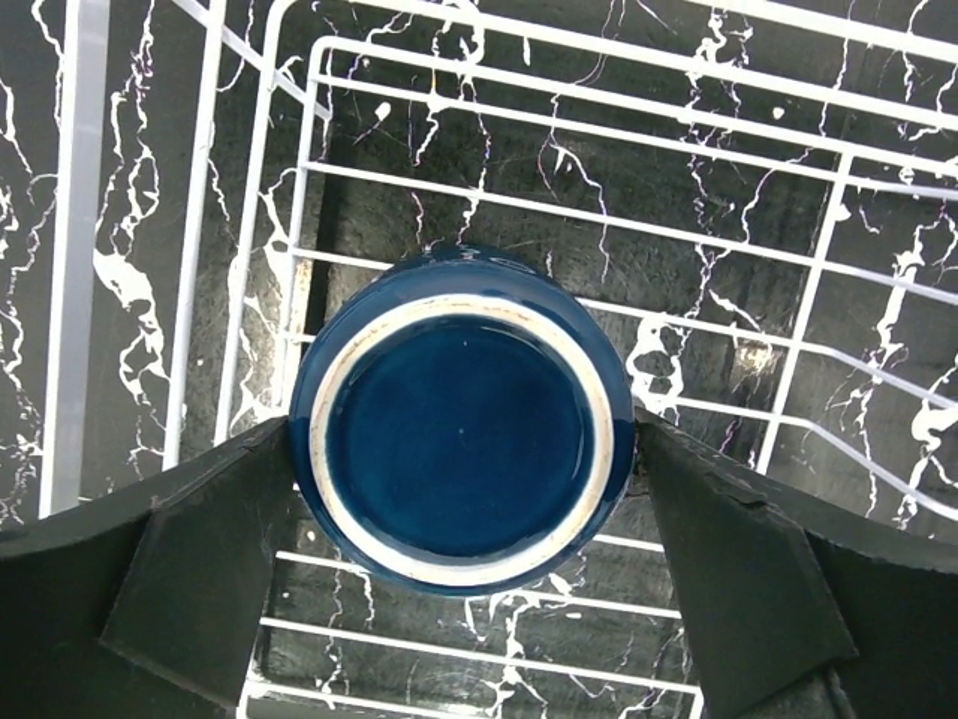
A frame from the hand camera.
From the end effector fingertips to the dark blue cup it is 1.7cm.
